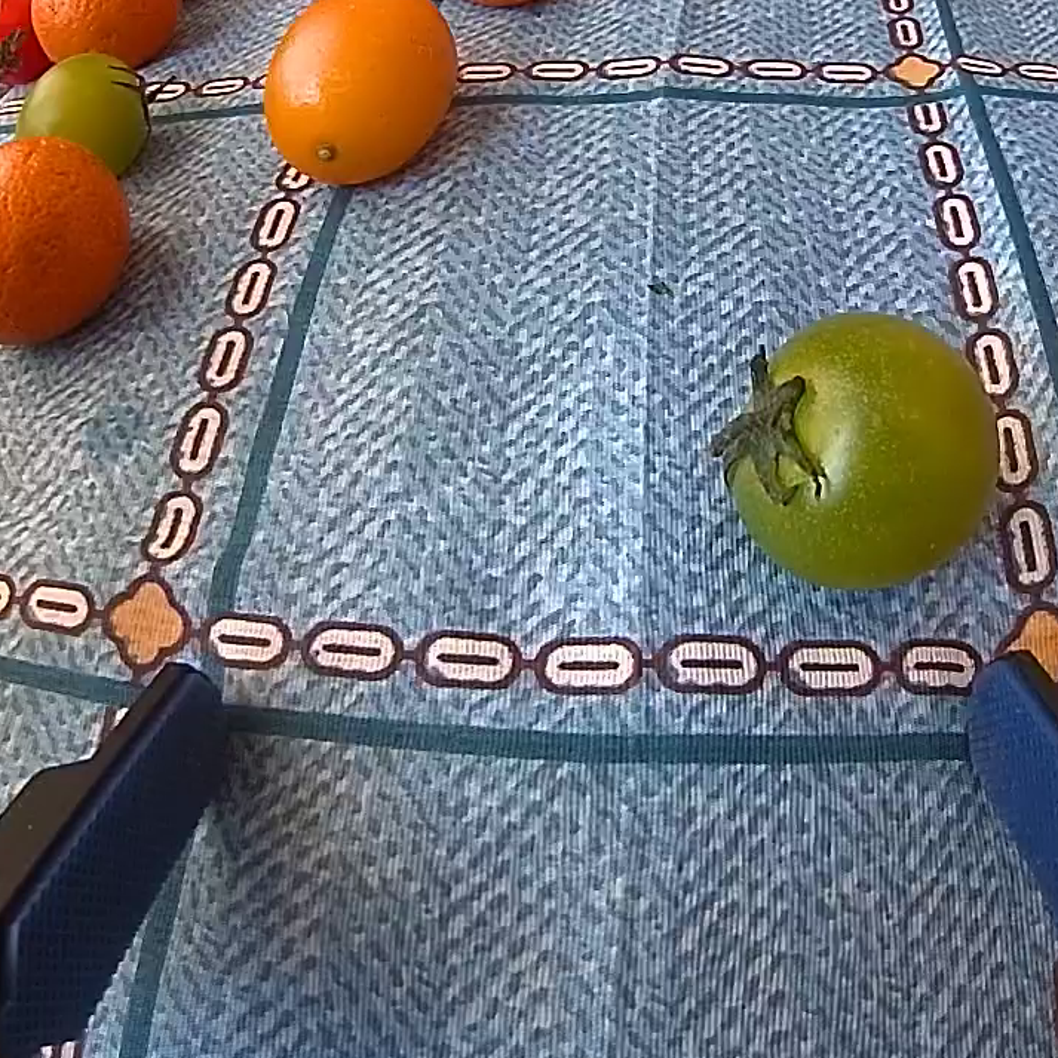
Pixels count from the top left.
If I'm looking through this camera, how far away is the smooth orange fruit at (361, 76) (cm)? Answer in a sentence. Measured from the camera, the smooth orange fruit at (361, 76) is 15.1 cm away.
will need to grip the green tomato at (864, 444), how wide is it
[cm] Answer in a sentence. The green tomato at (864, 444) has a width of 3.3 cm.
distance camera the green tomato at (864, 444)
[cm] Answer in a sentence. In camera coordinates, the green tomato at (864, 444) has a depth of 9.9 cm.
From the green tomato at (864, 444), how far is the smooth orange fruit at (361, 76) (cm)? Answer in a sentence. The green tomato at (864, 444) and the smooth orange fruit at (361, 76) sit about 10.8 cm from each other.
